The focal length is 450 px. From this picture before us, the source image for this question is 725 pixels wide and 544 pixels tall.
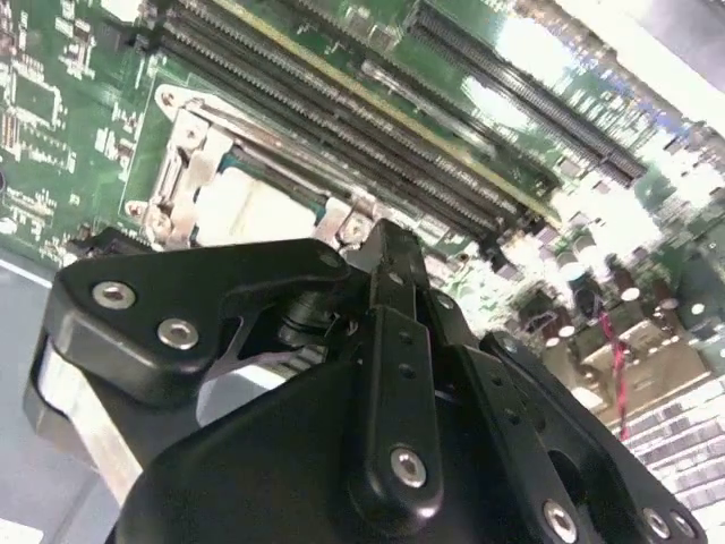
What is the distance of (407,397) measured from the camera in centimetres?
7.5

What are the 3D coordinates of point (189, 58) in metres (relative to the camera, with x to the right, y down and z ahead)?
(-0.057, -0.070, 0.147)

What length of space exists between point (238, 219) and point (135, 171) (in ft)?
0.154

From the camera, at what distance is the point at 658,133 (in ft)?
0.477

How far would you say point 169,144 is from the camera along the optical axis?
0.542 ft

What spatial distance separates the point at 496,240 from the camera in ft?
0.551

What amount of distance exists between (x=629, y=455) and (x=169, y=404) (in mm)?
90

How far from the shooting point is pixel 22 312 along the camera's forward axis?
206 mm

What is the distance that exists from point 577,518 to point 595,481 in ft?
0.083

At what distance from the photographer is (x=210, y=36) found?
143 millimetres

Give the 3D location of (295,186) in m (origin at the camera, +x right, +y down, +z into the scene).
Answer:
(-0.025, -0.032, 0.171)

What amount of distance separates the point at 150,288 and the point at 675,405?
0.187 metres

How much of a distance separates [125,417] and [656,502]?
9.2cm

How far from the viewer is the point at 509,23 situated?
131 millimetres

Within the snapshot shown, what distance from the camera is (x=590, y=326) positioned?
19.8cm

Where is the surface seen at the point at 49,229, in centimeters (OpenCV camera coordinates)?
(-14.6, -1.9, 20.8)

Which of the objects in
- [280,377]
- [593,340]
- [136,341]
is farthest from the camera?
[280,377]

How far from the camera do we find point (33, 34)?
15.2cm

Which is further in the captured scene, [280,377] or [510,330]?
[280,377]

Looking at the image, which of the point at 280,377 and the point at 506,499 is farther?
the point at 280,377

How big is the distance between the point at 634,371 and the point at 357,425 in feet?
0.544

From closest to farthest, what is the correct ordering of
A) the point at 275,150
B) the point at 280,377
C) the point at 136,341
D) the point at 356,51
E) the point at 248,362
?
the point at 136,341, the point at 248,362, the point at 356,51, the point at 275,150, the point at 280,377

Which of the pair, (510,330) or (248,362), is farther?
(510,330)
